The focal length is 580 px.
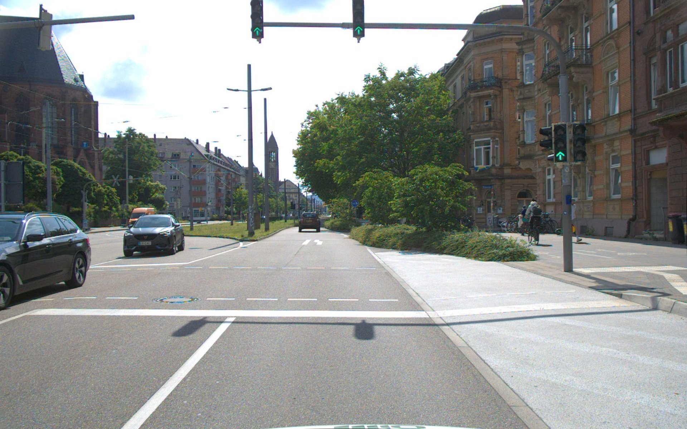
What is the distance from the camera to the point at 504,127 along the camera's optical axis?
50552 mm

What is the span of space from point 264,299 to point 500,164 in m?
43.7

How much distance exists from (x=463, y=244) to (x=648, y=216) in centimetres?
1034

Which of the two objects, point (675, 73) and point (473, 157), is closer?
point (675, 73)

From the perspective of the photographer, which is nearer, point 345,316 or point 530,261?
point 345,316

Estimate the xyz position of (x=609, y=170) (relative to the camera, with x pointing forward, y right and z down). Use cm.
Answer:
(2752, 1241, -186)

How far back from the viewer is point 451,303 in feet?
31.2

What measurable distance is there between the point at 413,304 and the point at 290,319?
226 cm

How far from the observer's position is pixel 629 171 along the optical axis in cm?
2546

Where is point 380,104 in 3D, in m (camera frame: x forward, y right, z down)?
(52.94, 2.88, -9.27)

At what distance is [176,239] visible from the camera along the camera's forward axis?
22.4 meters

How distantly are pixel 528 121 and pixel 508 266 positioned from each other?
1012 inches

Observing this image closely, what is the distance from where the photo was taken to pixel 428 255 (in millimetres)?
19317

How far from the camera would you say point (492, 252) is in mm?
16771

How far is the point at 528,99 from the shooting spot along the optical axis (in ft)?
123

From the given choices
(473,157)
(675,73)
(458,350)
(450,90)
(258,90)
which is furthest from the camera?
(450,90)

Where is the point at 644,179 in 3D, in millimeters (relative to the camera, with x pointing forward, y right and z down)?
(24463, 12498, -1262)

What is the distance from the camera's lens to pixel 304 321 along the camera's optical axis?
7977 millimetres

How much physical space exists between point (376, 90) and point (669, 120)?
36.3 m

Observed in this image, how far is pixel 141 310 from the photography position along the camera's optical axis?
8873 mm

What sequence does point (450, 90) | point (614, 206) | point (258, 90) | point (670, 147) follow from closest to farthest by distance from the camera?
point (670, 147) < point (614, 206) < point (258, 90) < point (450, 90)

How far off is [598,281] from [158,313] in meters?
8.04

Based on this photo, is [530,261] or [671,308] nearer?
[671,308]
